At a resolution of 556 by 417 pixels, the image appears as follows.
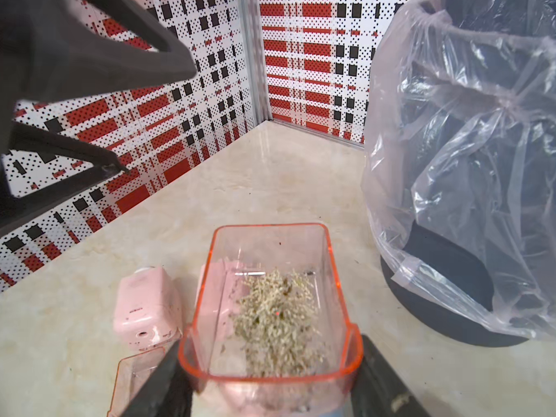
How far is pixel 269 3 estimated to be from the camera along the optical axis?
1.986 feet

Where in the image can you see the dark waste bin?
(443, 272)

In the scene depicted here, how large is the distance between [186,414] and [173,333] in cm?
25.5

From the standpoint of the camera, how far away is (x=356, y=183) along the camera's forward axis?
0.54 meters

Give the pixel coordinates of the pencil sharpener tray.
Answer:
[336,285]

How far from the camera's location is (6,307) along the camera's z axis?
396 mm

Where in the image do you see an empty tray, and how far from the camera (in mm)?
(131, 382), 315 mm

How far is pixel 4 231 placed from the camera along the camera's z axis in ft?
0.46

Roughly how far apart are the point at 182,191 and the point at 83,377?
1.074ft

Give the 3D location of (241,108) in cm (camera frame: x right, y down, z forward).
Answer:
(-10.0, -25.6, 74.4)

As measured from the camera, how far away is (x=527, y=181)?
0.17m

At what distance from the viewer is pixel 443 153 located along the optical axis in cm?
20.1

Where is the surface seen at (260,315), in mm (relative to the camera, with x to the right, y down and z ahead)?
(-8, 43, 120)

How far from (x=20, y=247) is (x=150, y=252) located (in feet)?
0.74

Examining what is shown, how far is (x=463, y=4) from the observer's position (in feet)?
0.88

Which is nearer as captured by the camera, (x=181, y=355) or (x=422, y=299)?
(x=181, y=355)

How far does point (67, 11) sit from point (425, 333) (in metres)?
0.40

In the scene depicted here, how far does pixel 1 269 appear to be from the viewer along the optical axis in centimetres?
44.4

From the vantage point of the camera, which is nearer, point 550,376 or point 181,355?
point 181,355

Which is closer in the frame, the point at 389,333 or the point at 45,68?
the point at 45,68
